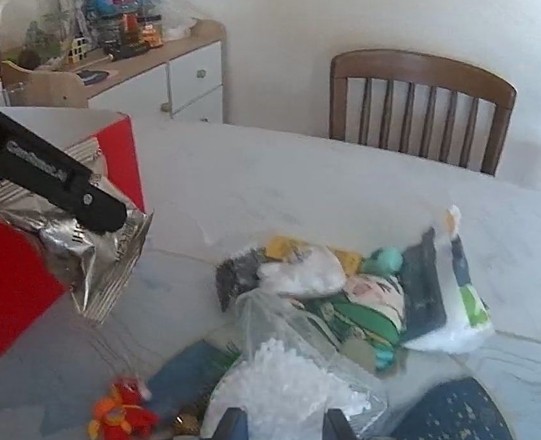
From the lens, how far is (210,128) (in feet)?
2.253

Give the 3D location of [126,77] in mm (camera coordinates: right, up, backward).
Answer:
(-285, 293, -911)

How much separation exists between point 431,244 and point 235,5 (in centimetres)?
111.3

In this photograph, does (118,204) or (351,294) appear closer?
(118,204)

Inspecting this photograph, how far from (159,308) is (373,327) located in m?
0.165

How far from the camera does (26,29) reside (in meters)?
0.918

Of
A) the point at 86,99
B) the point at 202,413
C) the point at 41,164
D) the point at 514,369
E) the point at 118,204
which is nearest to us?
the point at 41,164

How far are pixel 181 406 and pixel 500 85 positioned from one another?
1.038 meters

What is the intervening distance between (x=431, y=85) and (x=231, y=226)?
86.8 centimetres

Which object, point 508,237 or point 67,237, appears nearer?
point 67,237

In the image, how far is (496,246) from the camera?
437 millimetres

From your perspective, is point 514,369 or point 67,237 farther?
point 514,369

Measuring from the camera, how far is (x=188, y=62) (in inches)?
44.89

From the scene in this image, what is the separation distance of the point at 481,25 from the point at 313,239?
3.068 ft

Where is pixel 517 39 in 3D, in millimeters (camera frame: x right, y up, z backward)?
(601, 480, -1038)

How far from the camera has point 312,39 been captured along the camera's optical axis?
1231 mm

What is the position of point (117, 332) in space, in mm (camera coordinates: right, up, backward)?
(-114, -80, -337)

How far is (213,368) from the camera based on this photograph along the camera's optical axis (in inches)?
12.15

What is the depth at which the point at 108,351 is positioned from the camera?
32.0cm

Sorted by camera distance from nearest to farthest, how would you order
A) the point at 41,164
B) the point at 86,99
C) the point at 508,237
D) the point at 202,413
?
the point at 41,164 → the point at 202,413 → the point at 508,237 → the point at 86,99

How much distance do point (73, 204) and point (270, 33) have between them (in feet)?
3.838

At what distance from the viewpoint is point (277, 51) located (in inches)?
50.32

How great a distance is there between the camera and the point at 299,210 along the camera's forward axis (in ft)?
1.592
